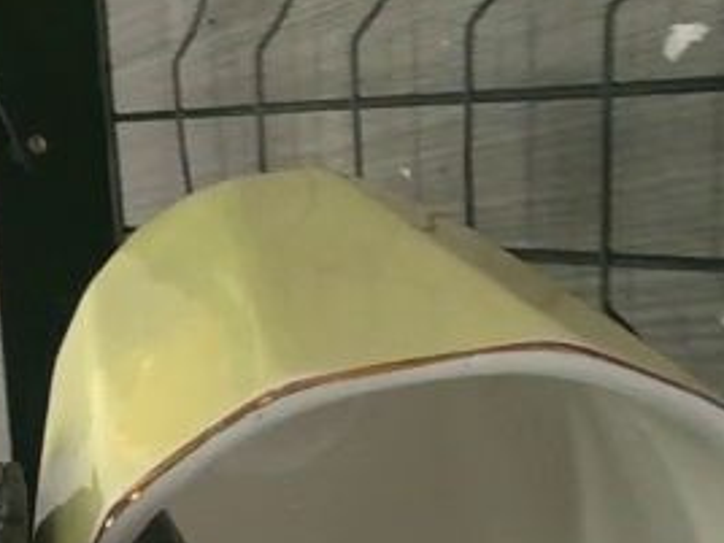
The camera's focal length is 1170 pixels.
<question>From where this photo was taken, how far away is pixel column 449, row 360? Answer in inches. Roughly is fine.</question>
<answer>4 inches</answer>
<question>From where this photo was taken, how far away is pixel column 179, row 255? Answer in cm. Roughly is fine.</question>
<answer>15 centimetres</answer>
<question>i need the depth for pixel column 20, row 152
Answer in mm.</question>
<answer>348 millimetres</answer>
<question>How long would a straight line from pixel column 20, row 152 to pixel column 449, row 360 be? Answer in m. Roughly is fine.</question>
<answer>0.27 metres</answer>
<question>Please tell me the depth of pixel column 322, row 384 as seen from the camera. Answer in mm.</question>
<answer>106 millimetres</answer>
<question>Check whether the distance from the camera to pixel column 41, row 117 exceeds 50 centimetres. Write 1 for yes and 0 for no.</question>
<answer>0</answer>
